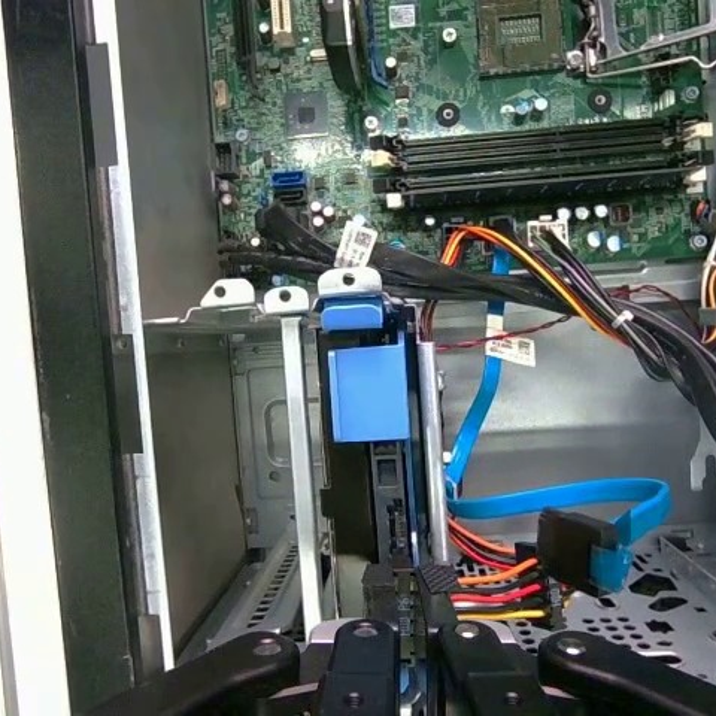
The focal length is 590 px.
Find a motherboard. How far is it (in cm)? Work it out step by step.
Position in the image: (419, 118)
Edge pixels: (214, 132), (710, 132)
Span in pixels = 710 − 214 = 496 px
True span ≈ 24.1 cm
Depth = focal length × true span / span in pixels = 590 × 24.1 / 496 = 28.7 cm
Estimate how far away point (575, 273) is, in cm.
24.8
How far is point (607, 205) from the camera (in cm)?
29.1
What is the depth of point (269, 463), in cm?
32.5
